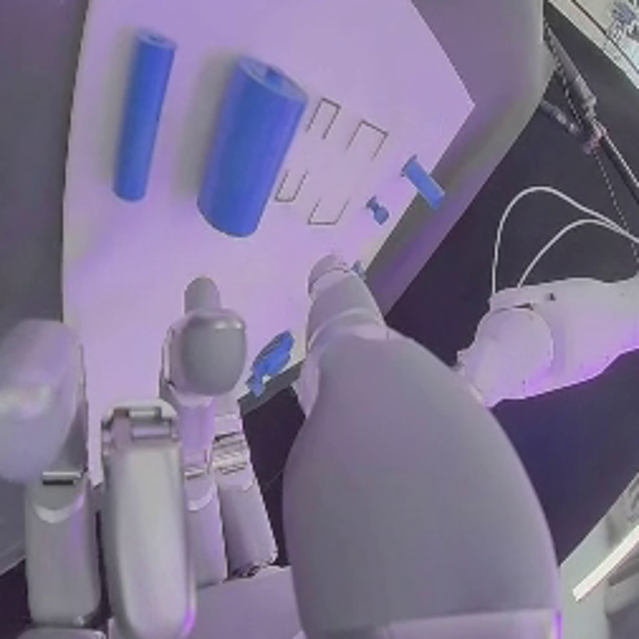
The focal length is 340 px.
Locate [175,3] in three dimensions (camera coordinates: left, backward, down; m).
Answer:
(0.047, -0.095, -0.090)

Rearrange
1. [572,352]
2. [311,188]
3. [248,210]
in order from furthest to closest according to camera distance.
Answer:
[572,352], [311,188], [248,210]

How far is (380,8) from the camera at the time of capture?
0.165 meters

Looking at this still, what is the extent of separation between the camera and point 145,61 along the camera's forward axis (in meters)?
0.091

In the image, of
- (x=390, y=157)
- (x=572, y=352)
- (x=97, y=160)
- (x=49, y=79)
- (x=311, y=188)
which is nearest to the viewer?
(x=49, y=79)

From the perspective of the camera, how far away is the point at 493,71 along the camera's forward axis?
1.088 feet

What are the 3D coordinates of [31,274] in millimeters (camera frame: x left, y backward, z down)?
(125, -117, -20)

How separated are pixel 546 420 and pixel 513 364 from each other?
746mm

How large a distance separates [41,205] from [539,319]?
49.7 cm

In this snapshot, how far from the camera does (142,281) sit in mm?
175

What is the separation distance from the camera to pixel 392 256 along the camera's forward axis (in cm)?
53.4

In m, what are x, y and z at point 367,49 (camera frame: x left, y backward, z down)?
(-0.030, -0.181, -0.128)

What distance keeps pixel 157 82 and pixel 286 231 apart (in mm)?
161

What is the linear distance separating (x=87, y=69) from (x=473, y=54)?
1.035 feet

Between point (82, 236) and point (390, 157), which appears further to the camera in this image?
point (390, 157)

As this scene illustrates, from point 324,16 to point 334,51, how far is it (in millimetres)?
21

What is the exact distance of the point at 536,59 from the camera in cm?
40.2

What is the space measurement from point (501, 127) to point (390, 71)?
1.308ft

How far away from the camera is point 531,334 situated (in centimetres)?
39.4

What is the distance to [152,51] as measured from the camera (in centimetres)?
8.9

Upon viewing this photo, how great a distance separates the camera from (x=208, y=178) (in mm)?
148

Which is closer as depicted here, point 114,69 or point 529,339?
point 114,69
